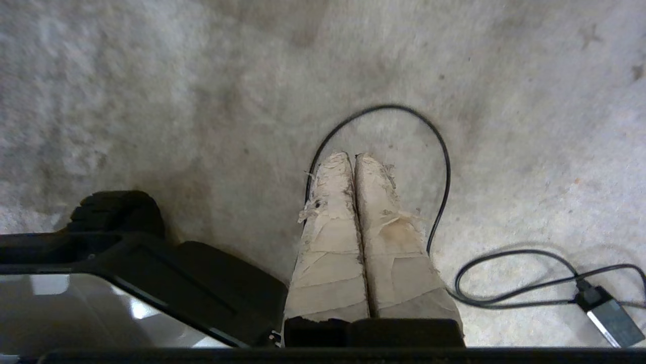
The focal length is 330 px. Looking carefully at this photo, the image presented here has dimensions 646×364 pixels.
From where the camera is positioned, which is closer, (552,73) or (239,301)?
(239,301)

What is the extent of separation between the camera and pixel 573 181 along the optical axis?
18.36 inches

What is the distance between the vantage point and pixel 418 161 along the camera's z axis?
46.9 cm

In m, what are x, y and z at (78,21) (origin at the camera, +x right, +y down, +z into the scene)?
(-0.334, -0.220, 0.437)

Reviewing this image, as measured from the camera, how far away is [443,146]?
0.458 meters

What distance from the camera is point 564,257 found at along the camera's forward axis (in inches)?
19.88

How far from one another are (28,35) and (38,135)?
0.465ft

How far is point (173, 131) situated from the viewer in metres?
0.477

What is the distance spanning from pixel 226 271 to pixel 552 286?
51.5 centimetres

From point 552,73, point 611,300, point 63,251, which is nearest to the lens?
point 63,251

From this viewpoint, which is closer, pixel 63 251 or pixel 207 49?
pixel 63 251

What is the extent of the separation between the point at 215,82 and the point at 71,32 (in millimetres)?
207

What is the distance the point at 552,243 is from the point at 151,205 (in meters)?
0.616

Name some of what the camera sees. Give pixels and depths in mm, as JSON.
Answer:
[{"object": "small adapter", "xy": [612, 315], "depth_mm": 499}]

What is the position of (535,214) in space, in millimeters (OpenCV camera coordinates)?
(317, 46, 482)

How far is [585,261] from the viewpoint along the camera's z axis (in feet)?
1.664

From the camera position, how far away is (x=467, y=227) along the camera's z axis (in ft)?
1.617

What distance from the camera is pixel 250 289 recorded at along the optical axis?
458mm
